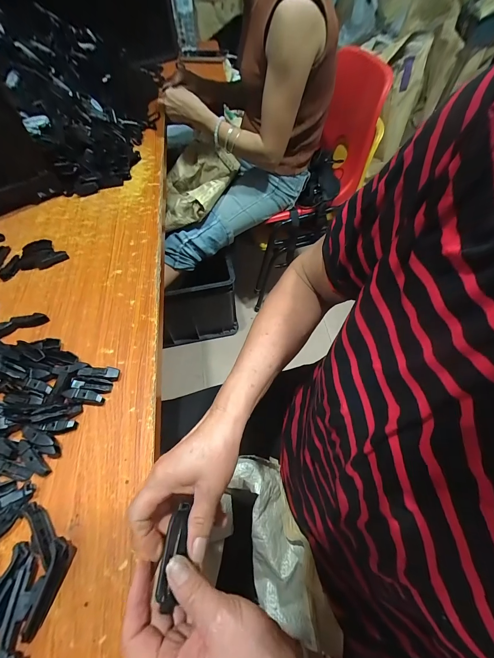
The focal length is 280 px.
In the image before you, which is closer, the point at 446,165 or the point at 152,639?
the point at 446,165

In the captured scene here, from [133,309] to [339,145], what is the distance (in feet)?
2.880

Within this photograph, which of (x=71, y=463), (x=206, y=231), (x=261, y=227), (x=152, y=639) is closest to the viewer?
(x=152, y=639)

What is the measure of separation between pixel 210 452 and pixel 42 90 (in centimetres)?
83.9

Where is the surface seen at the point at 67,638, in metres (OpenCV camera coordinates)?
(-0.165, 0.284, 0.260)

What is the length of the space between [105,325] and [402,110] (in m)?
1.216

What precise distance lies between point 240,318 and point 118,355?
0.738 metres

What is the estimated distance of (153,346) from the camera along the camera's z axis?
1.379 feet

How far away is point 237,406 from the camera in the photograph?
291 mm

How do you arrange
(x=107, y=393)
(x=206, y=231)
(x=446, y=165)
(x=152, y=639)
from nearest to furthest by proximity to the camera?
(x=446, y=165) < (x=152, y=639) < (x=107, y=393) < (x=206, y=231)

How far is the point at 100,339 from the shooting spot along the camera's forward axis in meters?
0.428

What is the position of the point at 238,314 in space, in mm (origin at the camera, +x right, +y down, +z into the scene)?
(-33, -59, 1139)

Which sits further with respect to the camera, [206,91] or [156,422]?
[206,91]

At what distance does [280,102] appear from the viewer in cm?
67.7

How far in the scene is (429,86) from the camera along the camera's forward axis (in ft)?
5.382

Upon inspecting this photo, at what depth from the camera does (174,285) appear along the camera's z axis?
0.814m

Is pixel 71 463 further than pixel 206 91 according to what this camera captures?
No

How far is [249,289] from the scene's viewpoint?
115.8 centimetres

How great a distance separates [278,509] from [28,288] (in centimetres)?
53.3

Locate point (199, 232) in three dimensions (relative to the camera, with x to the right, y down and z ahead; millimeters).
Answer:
(-131, -267, 783)

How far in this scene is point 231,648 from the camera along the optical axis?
19.5 centimetres

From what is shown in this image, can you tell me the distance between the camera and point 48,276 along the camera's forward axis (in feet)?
1.622

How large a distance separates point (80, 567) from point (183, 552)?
0.432 ft
